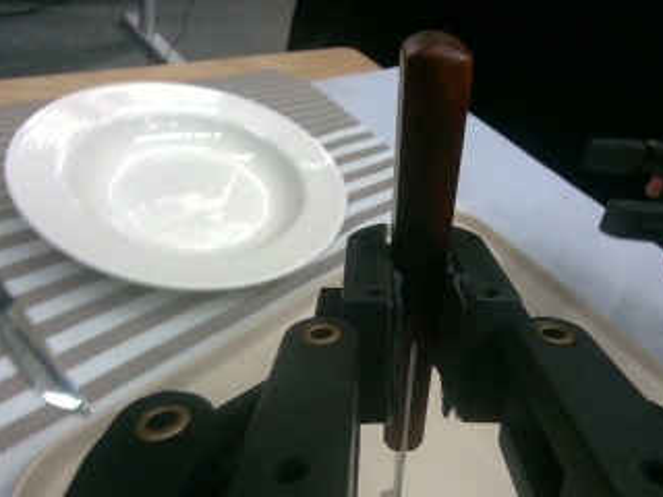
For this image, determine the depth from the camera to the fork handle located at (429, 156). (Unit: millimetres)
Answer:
Approximately 78 millimetres
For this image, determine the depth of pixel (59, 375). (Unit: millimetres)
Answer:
Approximately 234 millimetres
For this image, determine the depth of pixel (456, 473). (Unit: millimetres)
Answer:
Approximately 251 millimetres
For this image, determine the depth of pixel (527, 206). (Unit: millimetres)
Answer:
Approximately 483 millimetres
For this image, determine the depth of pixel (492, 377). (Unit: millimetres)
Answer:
Approximately 78 millimetres
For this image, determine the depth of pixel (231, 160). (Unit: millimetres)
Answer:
Approximately 374 millimetres
